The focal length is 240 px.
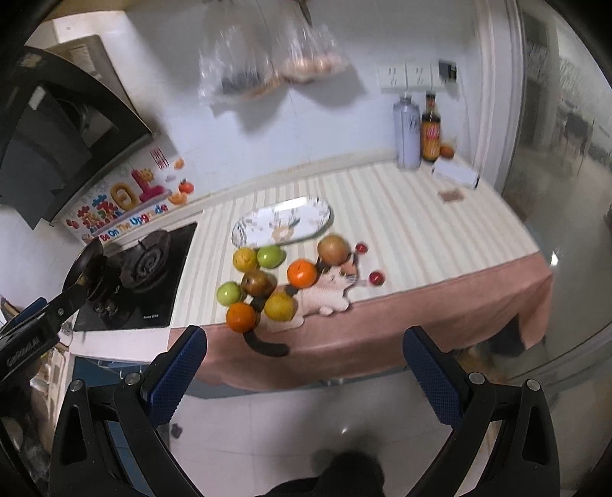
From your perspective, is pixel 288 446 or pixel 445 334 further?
pixel 288 446

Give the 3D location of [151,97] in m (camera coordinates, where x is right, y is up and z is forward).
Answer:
(-0.454, 0.485, 0.465)

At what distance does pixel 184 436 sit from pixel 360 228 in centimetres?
149.9

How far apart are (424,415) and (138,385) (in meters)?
1.222

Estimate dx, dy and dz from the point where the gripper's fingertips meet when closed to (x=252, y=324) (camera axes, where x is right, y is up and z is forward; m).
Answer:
(-0.108, -0.097, 0.339)

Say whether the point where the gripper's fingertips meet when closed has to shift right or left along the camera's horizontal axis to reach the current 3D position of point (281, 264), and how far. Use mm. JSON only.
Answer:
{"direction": "left", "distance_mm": 57}

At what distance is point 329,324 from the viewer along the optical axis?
0.448 metres

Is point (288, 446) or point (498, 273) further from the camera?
point (288, 446)

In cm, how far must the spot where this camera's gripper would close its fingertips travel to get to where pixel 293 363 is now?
36.8

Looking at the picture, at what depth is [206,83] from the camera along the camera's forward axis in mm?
389

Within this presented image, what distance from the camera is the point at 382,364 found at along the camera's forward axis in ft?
1.660

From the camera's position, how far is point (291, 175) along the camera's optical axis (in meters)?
0.761

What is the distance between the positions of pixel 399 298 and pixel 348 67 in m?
0.615

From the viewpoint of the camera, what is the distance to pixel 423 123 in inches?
22.61

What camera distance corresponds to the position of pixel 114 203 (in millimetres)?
734

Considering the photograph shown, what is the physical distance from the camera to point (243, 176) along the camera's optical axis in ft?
2.487

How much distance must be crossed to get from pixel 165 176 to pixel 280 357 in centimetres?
71.5

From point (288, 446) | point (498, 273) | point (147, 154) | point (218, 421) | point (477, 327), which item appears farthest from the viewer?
point (218, 421)

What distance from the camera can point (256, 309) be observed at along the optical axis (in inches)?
20.13

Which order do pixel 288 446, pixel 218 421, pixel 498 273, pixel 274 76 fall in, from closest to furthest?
1. pixel 498 273
2. pixel 274 76
3. pixel 288 446
4. pixel 218 421

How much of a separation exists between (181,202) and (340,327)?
2.425ft

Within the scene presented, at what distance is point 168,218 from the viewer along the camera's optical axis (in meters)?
0.832

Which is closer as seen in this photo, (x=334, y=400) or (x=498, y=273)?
(x=498, y=273)

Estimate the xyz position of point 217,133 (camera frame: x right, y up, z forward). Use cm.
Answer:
(-26.6, 38.9, 61.8)

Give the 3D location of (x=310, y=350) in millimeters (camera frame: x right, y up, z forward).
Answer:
(11, -172, 429)

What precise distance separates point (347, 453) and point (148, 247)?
1241 mm

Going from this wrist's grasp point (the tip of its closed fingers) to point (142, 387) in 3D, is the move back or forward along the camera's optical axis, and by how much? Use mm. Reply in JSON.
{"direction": "back", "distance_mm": 68}
